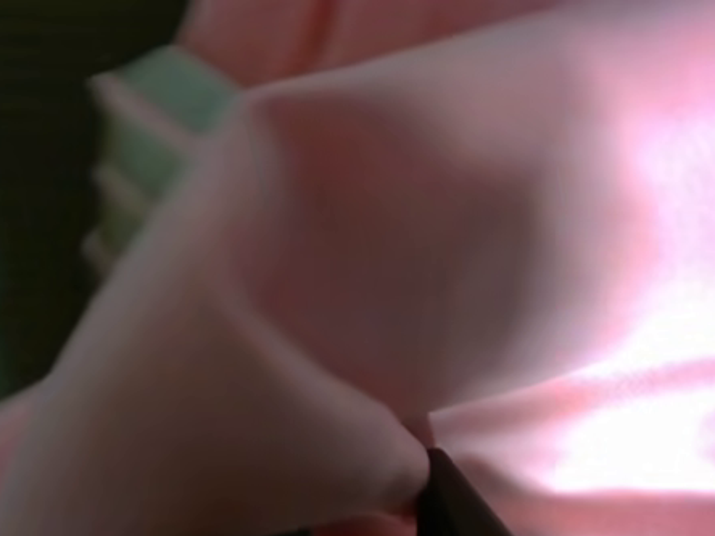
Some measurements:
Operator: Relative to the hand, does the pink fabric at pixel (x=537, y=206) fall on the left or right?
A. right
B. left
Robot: A
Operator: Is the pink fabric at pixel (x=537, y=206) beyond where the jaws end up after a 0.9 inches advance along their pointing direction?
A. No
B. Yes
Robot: B
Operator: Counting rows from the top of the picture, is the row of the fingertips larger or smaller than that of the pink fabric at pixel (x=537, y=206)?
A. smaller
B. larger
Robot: B
